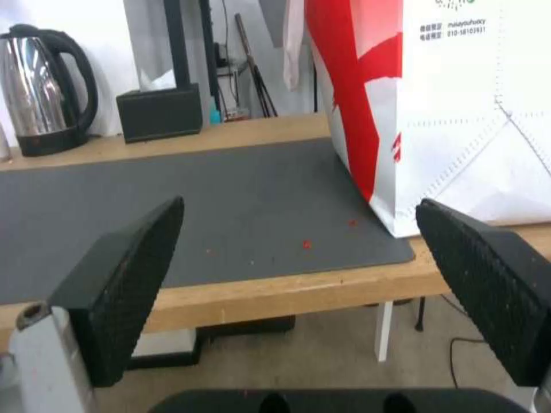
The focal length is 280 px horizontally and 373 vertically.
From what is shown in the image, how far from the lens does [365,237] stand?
1.004ft

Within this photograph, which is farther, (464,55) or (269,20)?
(269,20)

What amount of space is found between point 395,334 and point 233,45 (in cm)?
226.8

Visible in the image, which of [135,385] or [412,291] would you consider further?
[135,385]

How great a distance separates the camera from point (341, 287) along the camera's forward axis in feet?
0.825

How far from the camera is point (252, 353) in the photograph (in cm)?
121.4

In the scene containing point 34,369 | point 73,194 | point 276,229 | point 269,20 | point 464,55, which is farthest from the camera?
point 269,20

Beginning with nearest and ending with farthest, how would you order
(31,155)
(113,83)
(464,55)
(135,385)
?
(464,55) < (31,155) < (113,83) < (135,385)

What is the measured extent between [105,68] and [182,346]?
82.4 centimetres

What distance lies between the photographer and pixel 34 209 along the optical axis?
429mm

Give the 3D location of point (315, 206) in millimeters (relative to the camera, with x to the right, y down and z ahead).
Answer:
(51, 1, 373)

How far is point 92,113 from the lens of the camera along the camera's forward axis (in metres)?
0.770

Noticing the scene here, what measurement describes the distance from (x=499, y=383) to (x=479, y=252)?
1.350 meters

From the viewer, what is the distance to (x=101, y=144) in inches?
30.37

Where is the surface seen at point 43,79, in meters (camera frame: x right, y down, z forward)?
(-0.589, -0.239, 0.685)

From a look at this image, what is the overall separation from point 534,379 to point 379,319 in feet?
3.819

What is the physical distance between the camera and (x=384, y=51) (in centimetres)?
26.9

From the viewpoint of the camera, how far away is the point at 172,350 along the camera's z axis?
3.779ft

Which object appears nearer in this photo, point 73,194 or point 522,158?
point 522,158

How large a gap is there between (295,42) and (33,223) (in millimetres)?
410

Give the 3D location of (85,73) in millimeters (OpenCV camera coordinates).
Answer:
(-519, -269, 736)

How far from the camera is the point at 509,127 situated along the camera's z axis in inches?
10.32

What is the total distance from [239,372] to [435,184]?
3.515 feet
